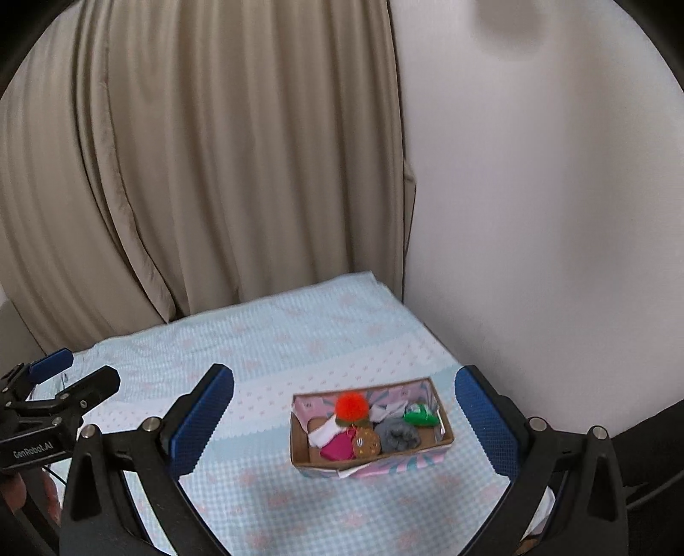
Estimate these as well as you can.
will need to grip the orange-red pompom, how wide is it
A) 0.075 m B) 0.151 m C) 0.038 m D) 0.019 m
=> A)
Estimate the distance between the camera and the magenta pouch.
A) 0.336 m B) 0.223 m C) 0.506 m
=> C)
